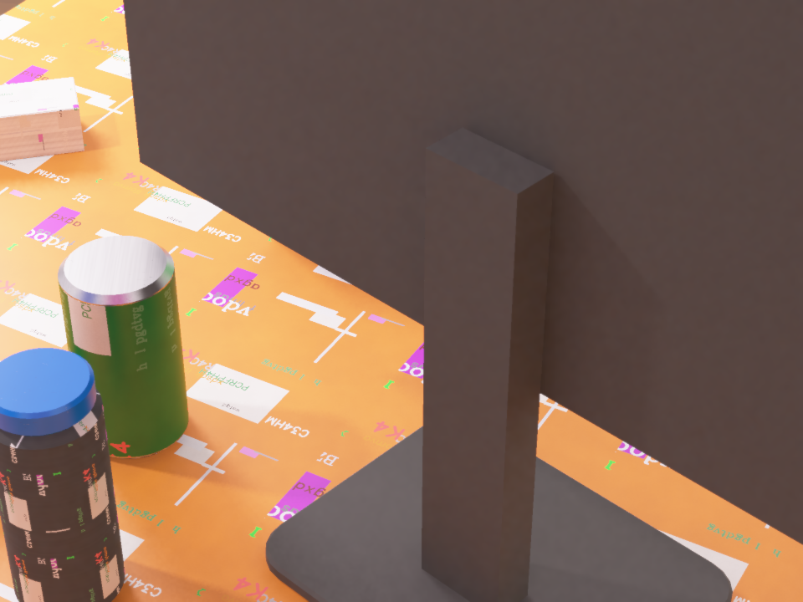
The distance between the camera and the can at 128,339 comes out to 98.9cm.
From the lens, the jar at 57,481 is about 87.7cm away.
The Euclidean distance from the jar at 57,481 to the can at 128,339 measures 13.2cm.
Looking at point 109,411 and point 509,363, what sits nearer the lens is point 509,363.
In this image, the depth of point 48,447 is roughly 86.3cm.
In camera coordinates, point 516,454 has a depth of 86.8cm.
